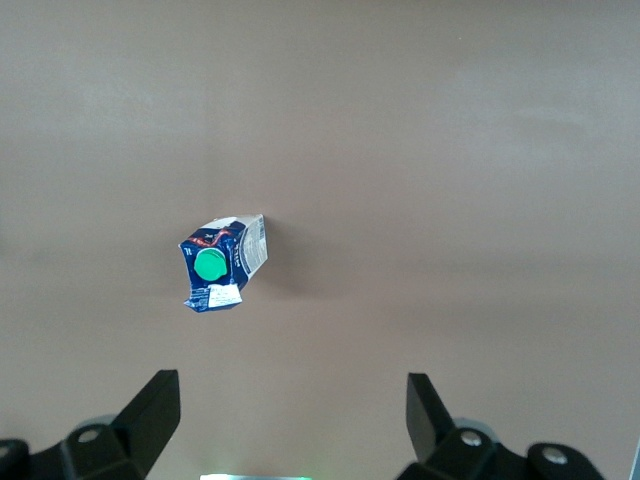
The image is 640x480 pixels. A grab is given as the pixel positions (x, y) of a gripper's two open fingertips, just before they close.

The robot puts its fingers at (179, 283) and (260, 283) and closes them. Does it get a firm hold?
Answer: Yes

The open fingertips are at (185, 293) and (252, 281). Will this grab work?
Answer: Yes

